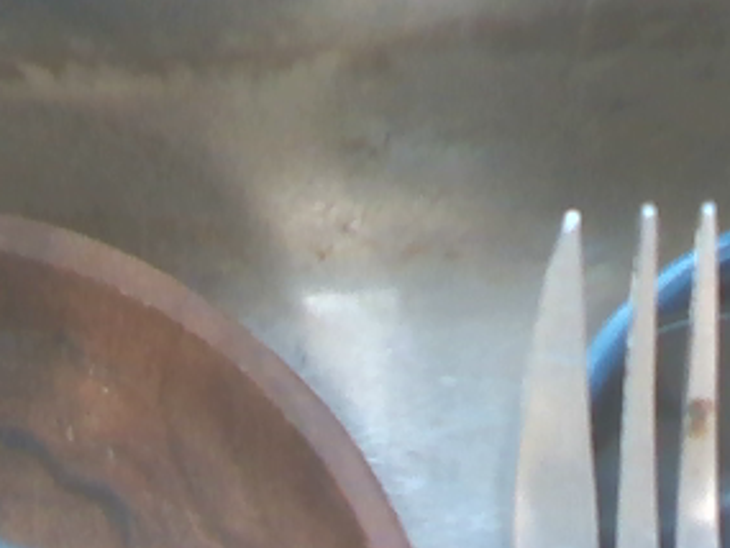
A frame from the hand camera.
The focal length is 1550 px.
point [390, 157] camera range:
23.7 centimeters
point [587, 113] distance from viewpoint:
23.6 centimeters
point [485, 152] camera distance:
23.7 centimeters
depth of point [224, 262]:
23.7 centimeters
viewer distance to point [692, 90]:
23.6 centimeters
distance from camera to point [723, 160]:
23.5 centimeters
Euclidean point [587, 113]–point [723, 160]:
2.1 centimeters
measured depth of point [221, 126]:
23.8 centimeters
